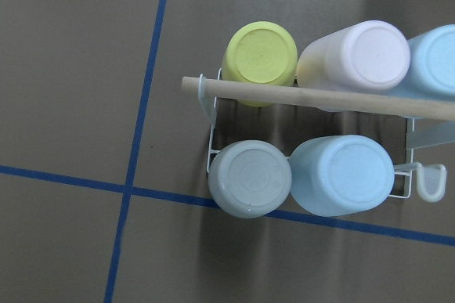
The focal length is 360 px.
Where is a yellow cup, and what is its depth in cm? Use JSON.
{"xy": [261, 55], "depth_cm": 29.0}
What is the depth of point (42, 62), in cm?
48.2
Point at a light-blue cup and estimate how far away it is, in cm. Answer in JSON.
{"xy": [342, 174], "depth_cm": 27.2}
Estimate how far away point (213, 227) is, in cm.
43.1
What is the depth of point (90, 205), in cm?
44.9
